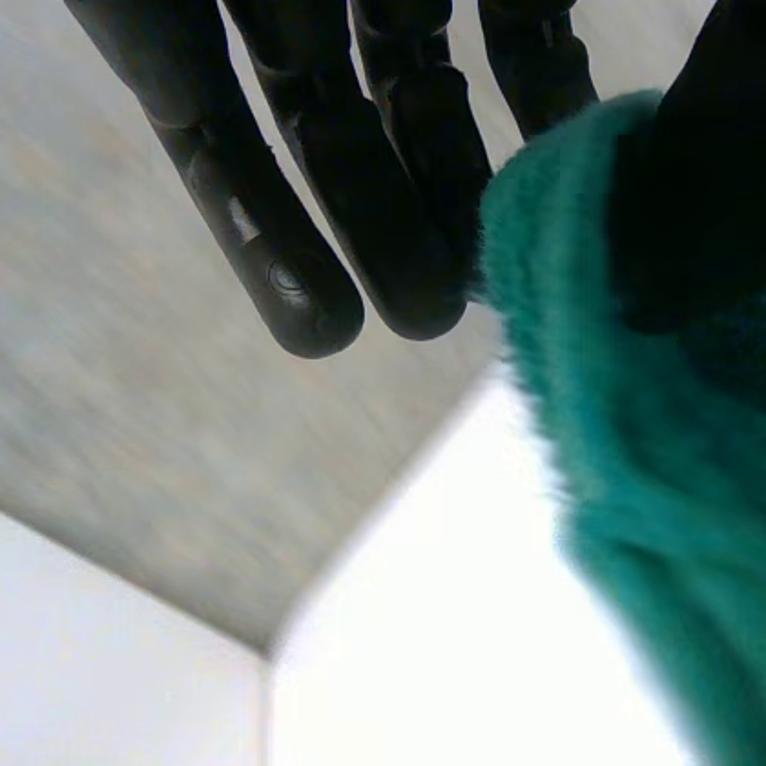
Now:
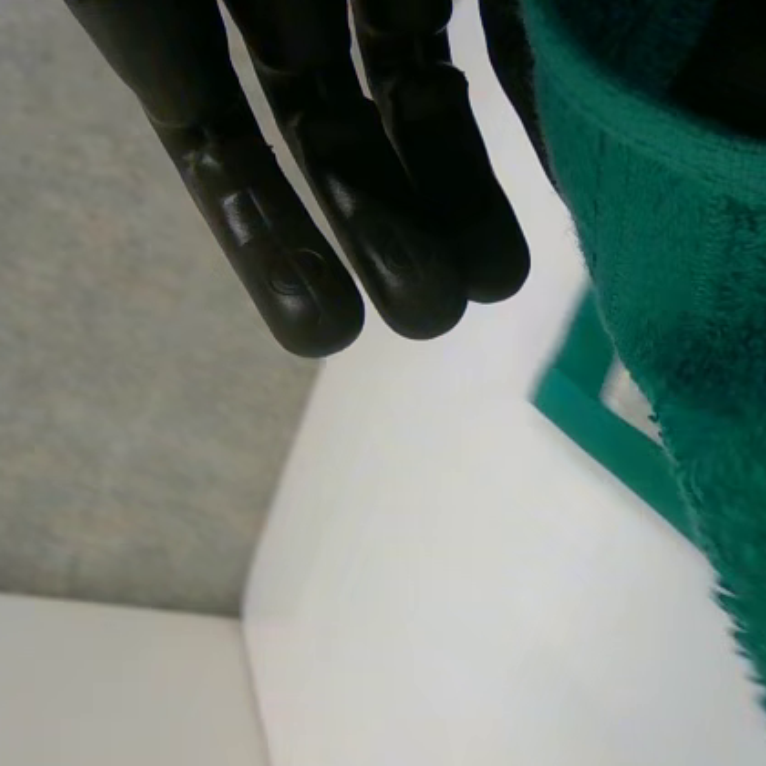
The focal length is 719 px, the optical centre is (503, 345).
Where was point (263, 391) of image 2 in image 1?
[358, 478]
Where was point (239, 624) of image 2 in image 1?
[266, 666]
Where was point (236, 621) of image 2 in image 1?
[263, 660]
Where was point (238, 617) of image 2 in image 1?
[265, 657]
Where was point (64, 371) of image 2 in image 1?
[221, 414]
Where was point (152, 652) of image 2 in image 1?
[199, 663]
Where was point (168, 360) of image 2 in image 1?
[298, 431]
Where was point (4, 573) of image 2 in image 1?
[111, 555]
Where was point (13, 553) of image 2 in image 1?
[124, 541]
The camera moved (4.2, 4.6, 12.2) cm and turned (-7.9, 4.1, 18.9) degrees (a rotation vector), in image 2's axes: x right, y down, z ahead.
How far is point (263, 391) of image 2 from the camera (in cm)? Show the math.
Same point in image 1: (358, 478)
Lens distortion: small
Without the rotation = (358, 478) rotated by (7.9, -4.1, -18.9) degrees = (343, 428)
Parallax in x = 343 - 263 = 80 px
Pixels from centre = 343 - 503 = -160 px
Depth = (focal length * move right - pixels from centre * move ahead) / parallax = (719 * 4.2 - (-160) * 12.2) / 80 = (3019.8 - (-1952)) / 80 = 4971.8 / 80 = 62.1 cm
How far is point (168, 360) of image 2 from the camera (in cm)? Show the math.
Same point in image 1: (298, 431)
Lens distortion: small
Without the rotation = (298, 431) rotated by (7.9, -4.1, -18.9) degrees = (269, 405)
Parallax in x = 269 - 168 = 101 px
Pixels from centre = 269 - 503 = -234 px
Depth = (focal length * move right - pixels from centre * move ahead) / parallax = (719 * 4.2 - (-234) * 12.2) / 101 = (3019.8 - (-2854.8)) / 101 = 5874.6 / 101 = 58.2 cm
